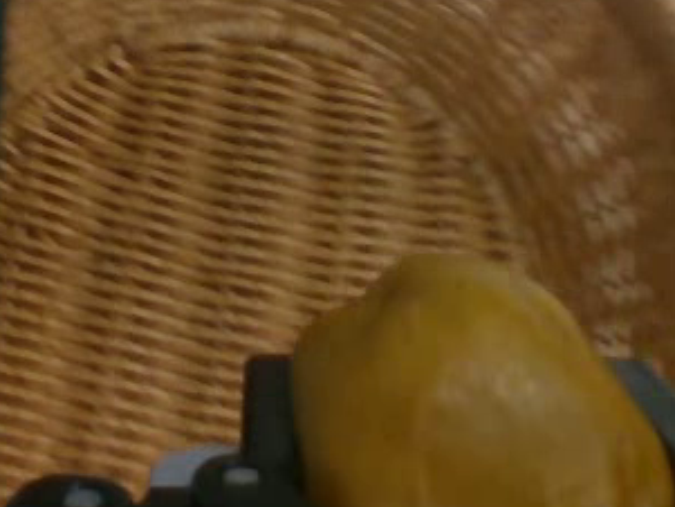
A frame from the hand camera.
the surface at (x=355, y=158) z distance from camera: 390 millimetres
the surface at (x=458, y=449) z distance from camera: 143 millimetres
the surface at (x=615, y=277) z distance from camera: 356 millimetres
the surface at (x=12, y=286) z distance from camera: 382 millimetres
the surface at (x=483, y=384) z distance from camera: 148 millimetres
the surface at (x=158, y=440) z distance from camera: 367 millimetres
